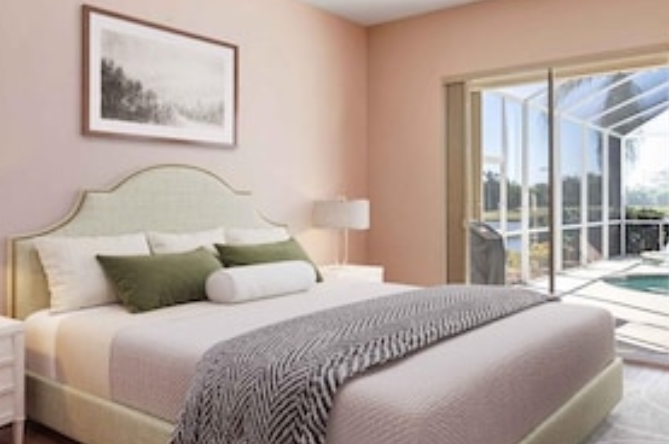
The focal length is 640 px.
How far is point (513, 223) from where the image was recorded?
5826 mm

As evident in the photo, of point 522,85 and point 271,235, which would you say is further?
point 522,85

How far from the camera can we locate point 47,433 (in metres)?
3.22

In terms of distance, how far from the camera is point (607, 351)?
351 centimetres

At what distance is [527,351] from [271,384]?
1.07 metres

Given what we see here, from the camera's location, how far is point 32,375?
3213 mm

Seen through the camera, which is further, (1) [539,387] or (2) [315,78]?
(2) [315,78]

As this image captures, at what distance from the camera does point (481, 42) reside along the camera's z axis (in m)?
5.53

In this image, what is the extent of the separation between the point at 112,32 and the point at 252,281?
1.78 metres

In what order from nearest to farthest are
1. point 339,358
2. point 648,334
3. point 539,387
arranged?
point 339,358
point 539,387
point 648,334

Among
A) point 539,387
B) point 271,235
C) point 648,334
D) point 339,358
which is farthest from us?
point 648,334

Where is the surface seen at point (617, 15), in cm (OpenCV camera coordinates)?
(203, -152, 488)

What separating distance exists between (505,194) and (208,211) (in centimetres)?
276

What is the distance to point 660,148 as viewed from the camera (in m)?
5.00

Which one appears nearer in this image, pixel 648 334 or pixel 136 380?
pixel 136 380

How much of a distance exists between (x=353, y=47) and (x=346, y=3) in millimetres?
651

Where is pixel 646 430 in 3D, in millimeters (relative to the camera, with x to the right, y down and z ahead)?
(1559, 1055, 3507)

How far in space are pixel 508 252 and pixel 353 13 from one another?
254 centimetres

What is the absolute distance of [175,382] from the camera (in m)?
2.53

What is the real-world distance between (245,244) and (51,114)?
1.48 meters

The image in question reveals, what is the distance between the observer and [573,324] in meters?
3.15

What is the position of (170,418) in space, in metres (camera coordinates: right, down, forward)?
(-0.67, 0.78, 2.56)

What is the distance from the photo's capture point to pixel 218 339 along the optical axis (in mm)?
2664
